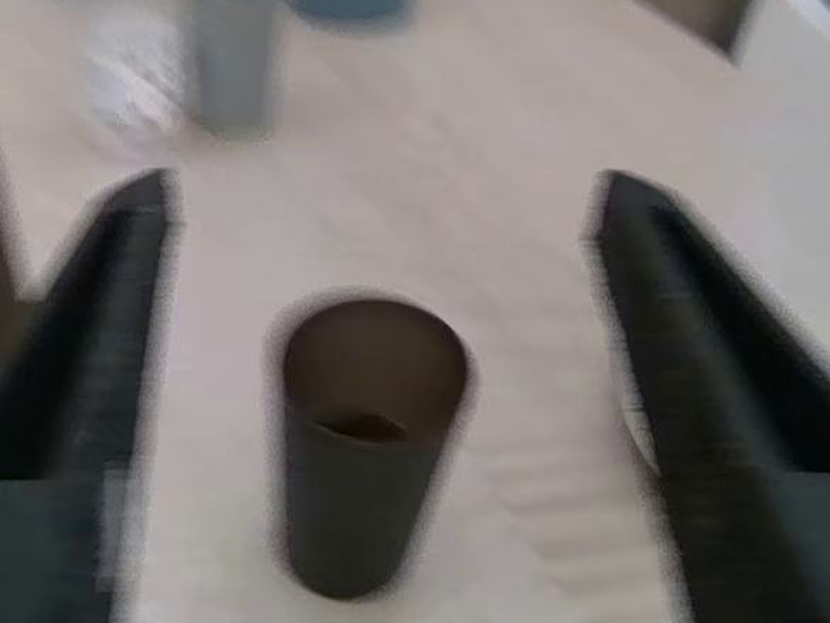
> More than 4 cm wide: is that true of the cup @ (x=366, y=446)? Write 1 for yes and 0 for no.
1
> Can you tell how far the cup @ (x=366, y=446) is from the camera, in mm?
Approx. 320 mm
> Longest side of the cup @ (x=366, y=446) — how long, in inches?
Approx. 4.9 in
